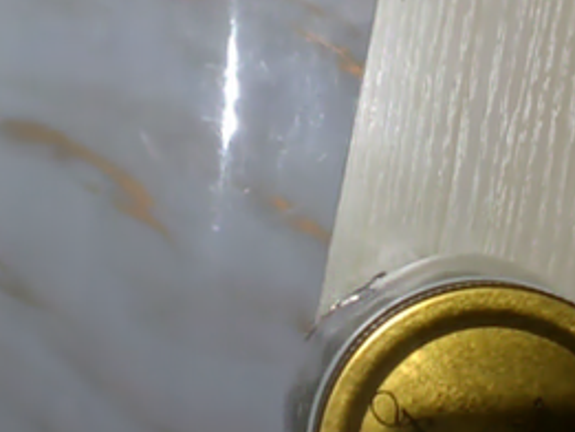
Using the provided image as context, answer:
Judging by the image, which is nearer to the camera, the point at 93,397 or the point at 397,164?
the point at 397,164

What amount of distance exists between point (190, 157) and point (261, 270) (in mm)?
73

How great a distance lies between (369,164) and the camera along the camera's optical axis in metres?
0.285

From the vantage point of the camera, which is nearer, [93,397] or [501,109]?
[501,109]

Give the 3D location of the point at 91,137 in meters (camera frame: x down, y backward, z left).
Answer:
(-0.043, -0.552, 0.108)

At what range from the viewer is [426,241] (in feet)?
0.930

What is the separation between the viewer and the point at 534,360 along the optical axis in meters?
0.165

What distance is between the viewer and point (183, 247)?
0.549 m

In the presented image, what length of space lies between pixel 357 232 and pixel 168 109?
11.28 inches

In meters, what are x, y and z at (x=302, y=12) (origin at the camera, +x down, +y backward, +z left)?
(-0.112, -0.548, -0.009)

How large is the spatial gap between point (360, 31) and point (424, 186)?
278 mm

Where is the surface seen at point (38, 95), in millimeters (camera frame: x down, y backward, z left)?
(-66, -553, 137)

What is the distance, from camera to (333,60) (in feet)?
1.794

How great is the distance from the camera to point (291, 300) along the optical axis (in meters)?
0.547

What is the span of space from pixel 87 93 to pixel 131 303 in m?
0.118

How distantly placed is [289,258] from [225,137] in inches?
2.97

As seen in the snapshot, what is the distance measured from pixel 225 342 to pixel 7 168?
15.4cm

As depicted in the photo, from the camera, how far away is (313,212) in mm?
546

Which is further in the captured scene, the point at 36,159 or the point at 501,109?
the point at 36,159

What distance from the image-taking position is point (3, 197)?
55.4 cm

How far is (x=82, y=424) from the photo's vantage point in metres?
0.550
